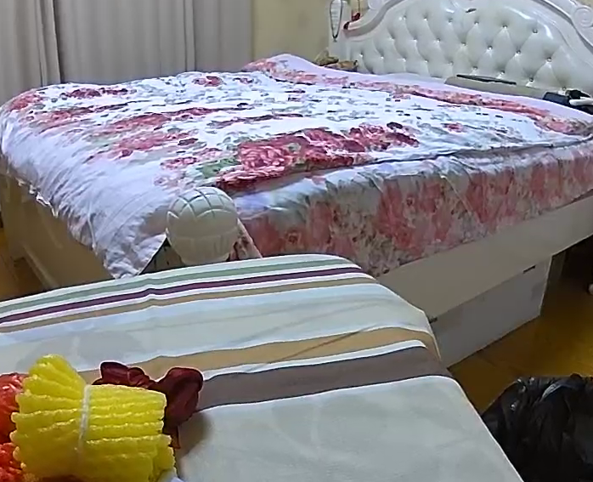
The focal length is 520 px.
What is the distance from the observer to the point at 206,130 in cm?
101.7

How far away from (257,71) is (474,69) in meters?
1.04

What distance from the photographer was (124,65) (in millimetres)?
2802

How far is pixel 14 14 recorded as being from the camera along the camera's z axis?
2.30 m

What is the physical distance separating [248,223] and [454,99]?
127.7 cm

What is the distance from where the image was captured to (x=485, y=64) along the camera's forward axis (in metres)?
2.28

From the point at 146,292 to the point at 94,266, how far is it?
389 mm

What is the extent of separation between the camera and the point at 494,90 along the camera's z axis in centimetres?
198.9

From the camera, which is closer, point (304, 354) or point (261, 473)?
point (261, 473)

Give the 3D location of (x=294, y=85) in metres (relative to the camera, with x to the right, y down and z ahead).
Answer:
(-0.007, -0.644, 2.078)

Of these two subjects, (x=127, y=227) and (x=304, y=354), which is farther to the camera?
(x=127, y=227)

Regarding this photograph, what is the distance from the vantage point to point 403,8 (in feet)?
8.46

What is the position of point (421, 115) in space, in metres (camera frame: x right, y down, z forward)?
(0.316, -0.335, 1.299)

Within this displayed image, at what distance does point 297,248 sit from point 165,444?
58.7 cm

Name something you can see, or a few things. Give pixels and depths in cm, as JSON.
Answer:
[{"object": "striped table", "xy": [328, 450], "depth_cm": 25.0}, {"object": "floral bed", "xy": [285, 144], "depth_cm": 87.3}]

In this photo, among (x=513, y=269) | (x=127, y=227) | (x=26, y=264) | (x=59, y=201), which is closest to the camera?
(x=127, y=227)

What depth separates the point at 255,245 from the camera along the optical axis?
0.74 metres

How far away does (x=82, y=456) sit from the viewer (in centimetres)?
18.8
